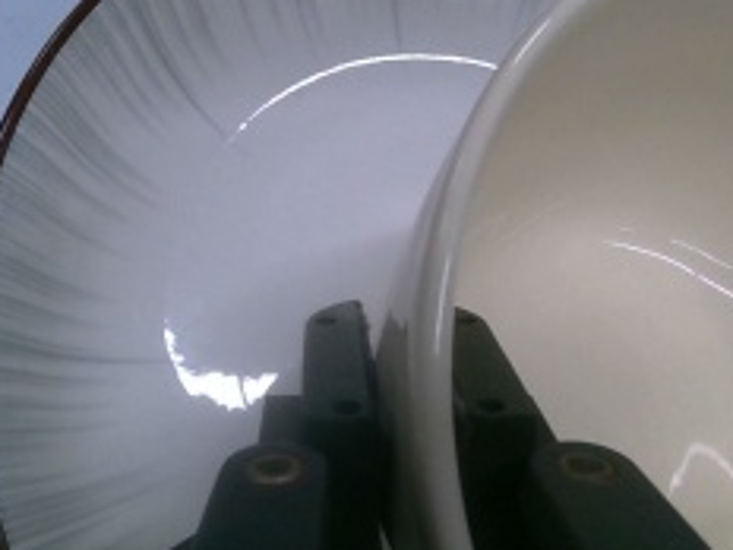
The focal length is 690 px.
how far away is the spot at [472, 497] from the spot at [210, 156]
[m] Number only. 0.08
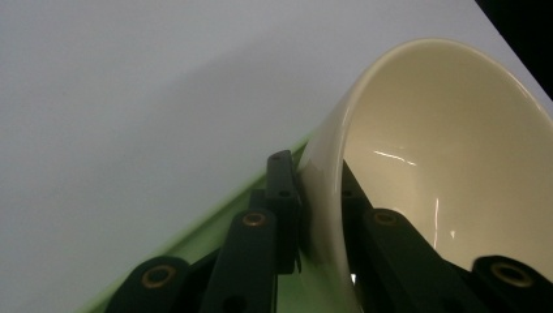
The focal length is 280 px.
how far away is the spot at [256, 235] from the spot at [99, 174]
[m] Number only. 0.07
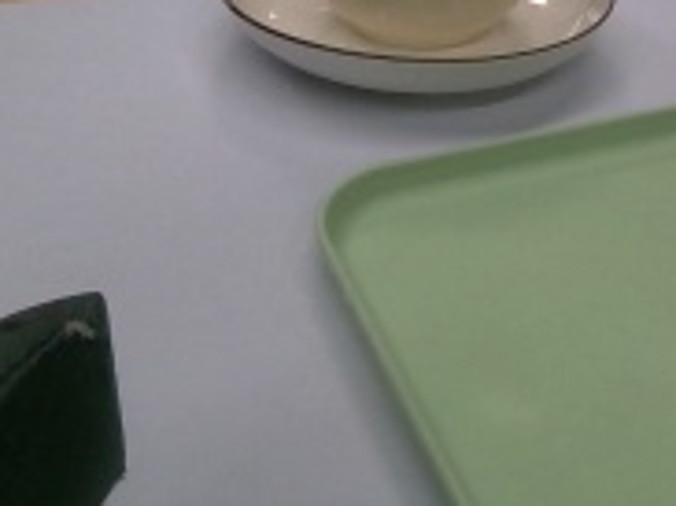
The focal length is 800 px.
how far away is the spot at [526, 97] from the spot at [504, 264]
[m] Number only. 0.12
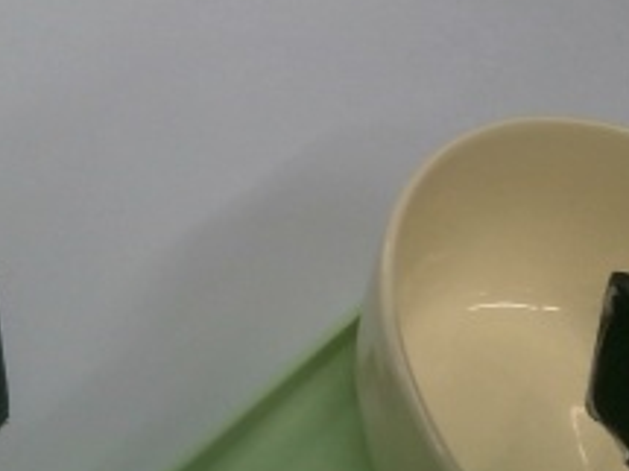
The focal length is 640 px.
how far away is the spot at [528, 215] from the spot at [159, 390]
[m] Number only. 0.11
